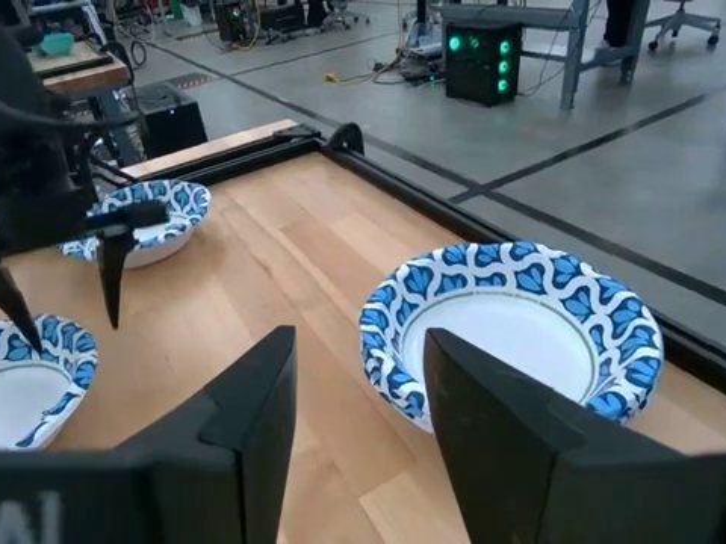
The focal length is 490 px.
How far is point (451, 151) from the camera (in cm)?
277.0
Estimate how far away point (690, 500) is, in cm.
4.0
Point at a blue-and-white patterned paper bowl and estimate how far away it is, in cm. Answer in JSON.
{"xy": [522, 299], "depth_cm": 38.6}
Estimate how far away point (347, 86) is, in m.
4.104
